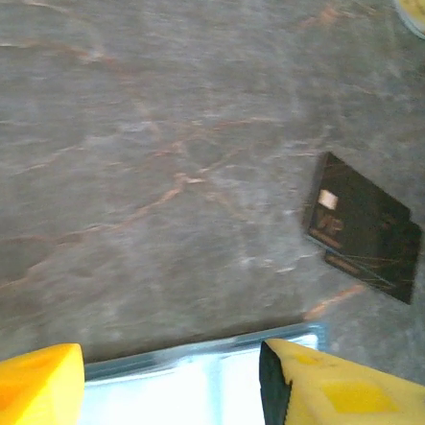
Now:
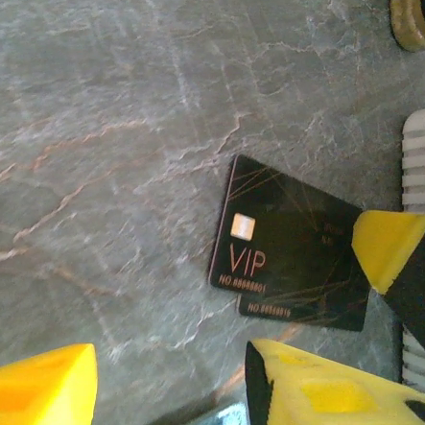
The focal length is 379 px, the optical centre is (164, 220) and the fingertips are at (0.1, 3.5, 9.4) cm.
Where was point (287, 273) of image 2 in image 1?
[356, 241]
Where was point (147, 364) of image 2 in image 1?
[263, 277]
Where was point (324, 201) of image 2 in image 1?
[383, 197]
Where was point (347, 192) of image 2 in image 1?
[399, 195]
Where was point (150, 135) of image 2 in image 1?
[274, 128]
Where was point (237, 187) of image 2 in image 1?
[325, 172]
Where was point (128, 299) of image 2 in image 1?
[254, 229]
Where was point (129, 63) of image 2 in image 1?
[266, 84]
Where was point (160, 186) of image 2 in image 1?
[279, 161]
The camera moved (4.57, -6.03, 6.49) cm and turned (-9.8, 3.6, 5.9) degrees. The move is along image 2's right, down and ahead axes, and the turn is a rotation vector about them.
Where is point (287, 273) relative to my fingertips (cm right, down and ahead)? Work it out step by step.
In image 1: (356, 241)
Lens distortion: small
Corrected for the turn = (356, 241) rotated by (9.8, -3.6, -5.9) degrees = (326, 158)
Parallax in y = 158 - 273 = -115 px
Pixels from centre = 158 - 220 = -62 px
Depth = (focal length * move down - pixels from centre * move ahead) / parallax = (379 * (-6.03) - (-62) * 6.49) / (-115) = (-2285.37 - (-402.38)) / (-115) = -1882.99 / (-115) = 16.4 cm
Right of the camera = (x - centre x) * depth / focal length = (287 - 164) * 16.4 / 379 = 5.3 cm
Down from the camera = (y - centre y) * depth / focal length = (273 - 220) * 16.4 / 379 = 2.3 cm
From the fingertips = (right, down, depth) - fingertips = (5.3, 2.3, 16.4) - (0.1, 3.5, 9.4) = (5.2, -1.2, 7.0) cm
Between the fingers? no
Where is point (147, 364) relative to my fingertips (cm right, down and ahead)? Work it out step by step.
In image 1: (263, 277)
Lens distortion: small
Corrected for the turn = (263, 277) rotated by (9.8, -3.6, -5.9) degrees = (239, 202)
Parallax in y = 202 - 364 = -162 px
Pixels from centre = 202 - 220 = -18 px
Depth = (focal length * move down - pixels from centre * move ahead) / parallax = (379 * (-6.03) - (-18) * 6.49) / (-162) = (-2285.37 - (-116.82)) / (-162) = -2168.55 / (-162) = 13.4 cm
Right of the camera = (x - centre x) * depth / focal length = (147 - 164) * 13.4 / 379 = -0.6 cm
Down from the camera = (y - centre y) * depth / focal length = (364 - 220) * 13.4 / 379 = 5.1 cm
From the fingertips = (right, down, depth) - fingertips = (-0.6, 5.1, 13.4) - (0.1, 3.5, 9.4) = (-0.7, 1.6, 4.0) cm
Between the fingers? no
